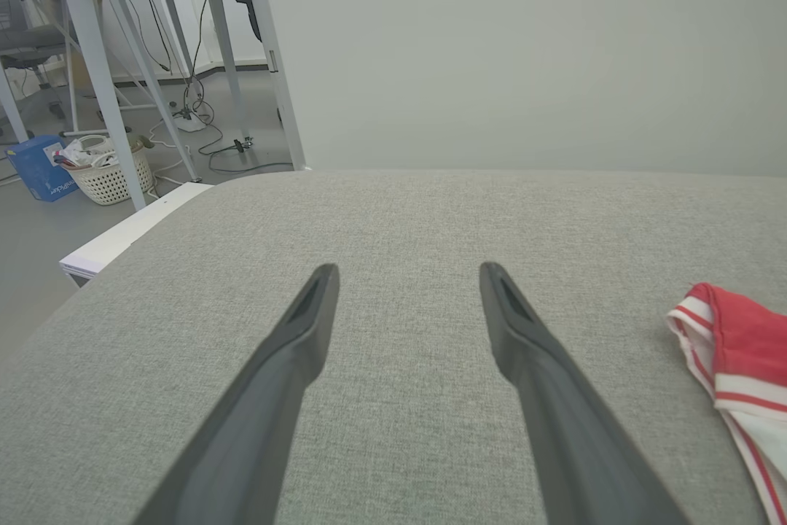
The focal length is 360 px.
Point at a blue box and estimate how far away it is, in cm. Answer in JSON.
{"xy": [38, 167], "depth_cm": 125.8}
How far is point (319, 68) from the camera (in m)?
0.602
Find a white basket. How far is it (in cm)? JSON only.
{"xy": [110, 174], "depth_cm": 118.4}
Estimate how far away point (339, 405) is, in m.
0.191
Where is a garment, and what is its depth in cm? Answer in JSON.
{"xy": [753, 350], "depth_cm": 16.5}
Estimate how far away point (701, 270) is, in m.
0.241
